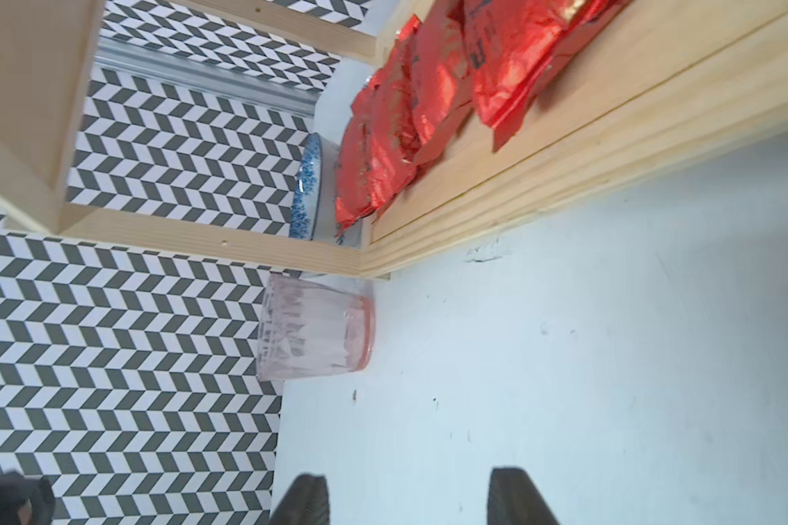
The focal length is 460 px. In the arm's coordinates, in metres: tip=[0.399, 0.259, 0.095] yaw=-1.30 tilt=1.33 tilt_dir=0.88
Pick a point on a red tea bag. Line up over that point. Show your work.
Red tea bag: at (392, 107)
Spot straight below the gripper: (668, 484)
Offset right in the image ≈ -0.067 m
Offset up in the image ≈ 0.154 m
Image right, in the arm's axes = (cos(yaw), sin(yaw)) = (cos(-1.30), sin(-1.30)) = (0.267, -0.964)
Image up, in the arm's axes = (-sin(yaw), cos(yaw)) = (0.964, 0.267)
Move = offset right × image right + offset up × image up = -0.067 × (0.267, -0.964) + 0.154 × (0.964, 0.267) = (0.131, 0.106) m
Target = tip + move = (0.399, 0.259) + (0.131, 0.106) = (0.530, 0.365) m
Length of the move = √(0.131² + 0.106²) = 0.169 m
Lined up before moving (within 0.02 m)? 0.169 ≥ 0.02, so no
